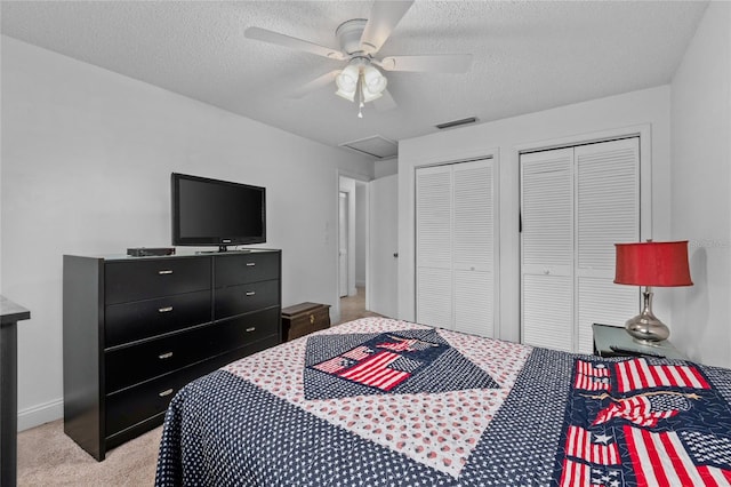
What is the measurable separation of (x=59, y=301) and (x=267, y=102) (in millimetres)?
2179

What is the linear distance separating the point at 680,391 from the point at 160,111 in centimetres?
357

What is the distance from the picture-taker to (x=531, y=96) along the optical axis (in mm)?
3006

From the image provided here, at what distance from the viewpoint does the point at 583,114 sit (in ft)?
10.3

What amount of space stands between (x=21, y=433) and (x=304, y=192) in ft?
10.0

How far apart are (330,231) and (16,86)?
3094 mm

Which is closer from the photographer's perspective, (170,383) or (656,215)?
(170,383)

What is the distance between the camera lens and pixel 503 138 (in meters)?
3.58

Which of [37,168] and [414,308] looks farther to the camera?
[414,308]

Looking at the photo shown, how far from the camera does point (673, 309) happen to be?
8.89 feet

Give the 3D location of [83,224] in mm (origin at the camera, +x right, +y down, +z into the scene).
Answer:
(-1959, -131, 2398)

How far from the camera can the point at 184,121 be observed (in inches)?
118

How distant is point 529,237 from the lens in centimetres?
347

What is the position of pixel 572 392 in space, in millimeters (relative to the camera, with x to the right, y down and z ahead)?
(733, 527, 1219)

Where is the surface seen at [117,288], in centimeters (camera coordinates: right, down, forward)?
(-144, 26, 200)

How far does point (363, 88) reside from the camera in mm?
2205

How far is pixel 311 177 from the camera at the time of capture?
428 cm

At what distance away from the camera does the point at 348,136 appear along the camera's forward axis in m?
4.16

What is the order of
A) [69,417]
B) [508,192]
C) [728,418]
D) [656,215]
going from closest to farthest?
1. [728,418]
2. [69,417]
3. [656,215]
4. [508,192]

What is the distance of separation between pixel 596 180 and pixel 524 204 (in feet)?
2.07

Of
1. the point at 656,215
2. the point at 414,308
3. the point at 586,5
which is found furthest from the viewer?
the point at 414,308

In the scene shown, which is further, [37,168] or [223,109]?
[223,109]

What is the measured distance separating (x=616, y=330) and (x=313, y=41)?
9.35ft
